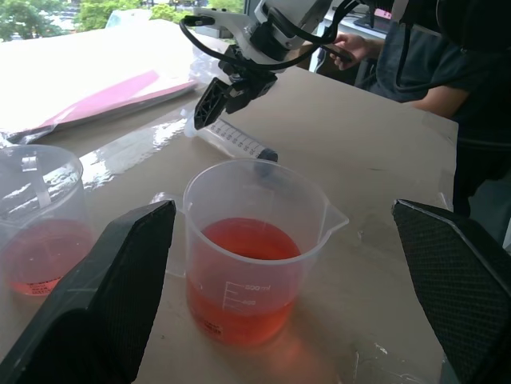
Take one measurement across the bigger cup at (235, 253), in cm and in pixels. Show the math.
True size ~ 12.6 cm
Edge pixels: (194, 321), (288, 169)
Size in the image = sqrt((288 - 194)**2 + (321 - 169)**2) = 179 px
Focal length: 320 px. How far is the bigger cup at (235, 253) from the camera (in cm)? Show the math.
Distance from the camera = focal length * true size / size in the image = 320 * 12.6 / 179 = 22.5 cm
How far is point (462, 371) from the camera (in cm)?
6.5
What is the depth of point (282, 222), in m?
0.232
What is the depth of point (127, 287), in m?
0.064
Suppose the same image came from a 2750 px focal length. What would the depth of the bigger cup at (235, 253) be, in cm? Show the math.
Distance from the camera = focal length * true size / size in the image = 2750 * 12.6 / 179 = 193.6 cm
